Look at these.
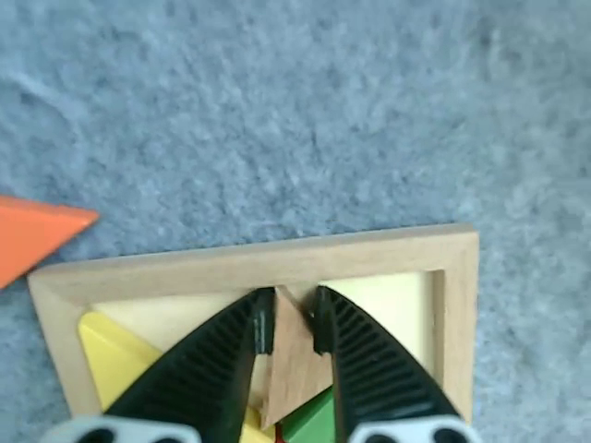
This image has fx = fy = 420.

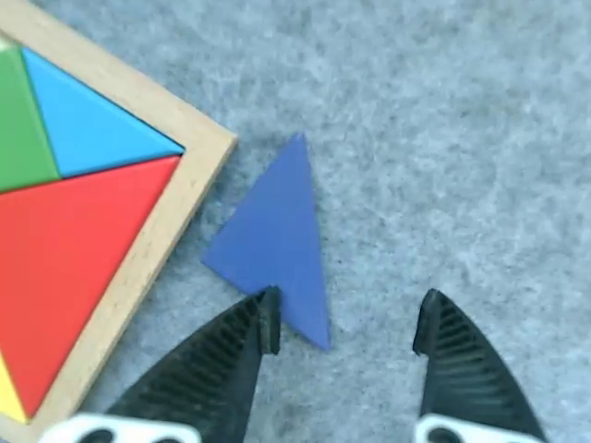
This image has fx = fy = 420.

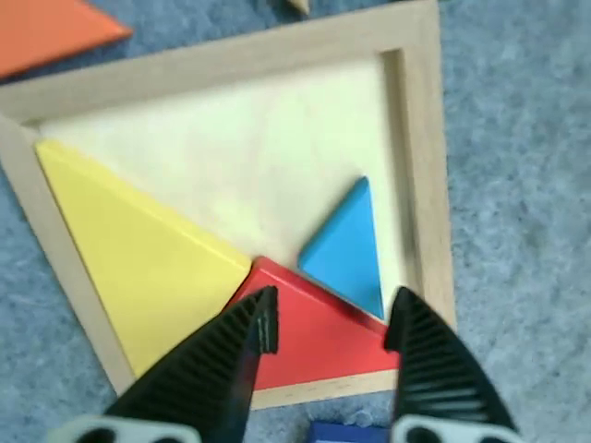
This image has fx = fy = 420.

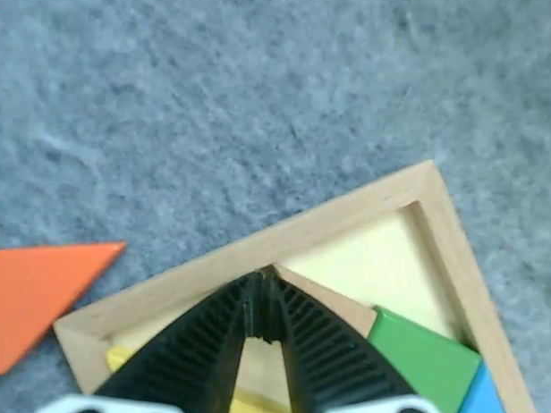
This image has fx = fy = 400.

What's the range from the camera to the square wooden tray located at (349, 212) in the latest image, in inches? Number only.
5
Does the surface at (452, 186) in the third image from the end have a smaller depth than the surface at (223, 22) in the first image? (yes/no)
No
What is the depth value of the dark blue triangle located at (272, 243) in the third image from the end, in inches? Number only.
5
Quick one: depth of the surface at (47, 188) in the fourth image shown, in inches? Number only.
5
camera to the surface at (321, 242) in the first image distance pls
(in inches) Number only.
5
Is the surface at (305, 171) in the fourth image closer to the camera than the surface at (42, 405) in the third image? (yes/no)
Yes
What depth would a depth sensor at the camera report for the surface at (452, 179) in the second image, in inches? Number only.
5
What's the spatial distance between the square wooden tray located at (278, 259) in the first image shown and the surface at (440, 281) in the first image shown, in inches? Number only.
2
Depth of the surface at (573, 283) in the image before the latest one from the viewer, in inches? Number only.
6
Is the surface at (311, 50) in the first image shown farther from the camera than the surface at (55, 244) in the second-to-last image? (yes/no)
No
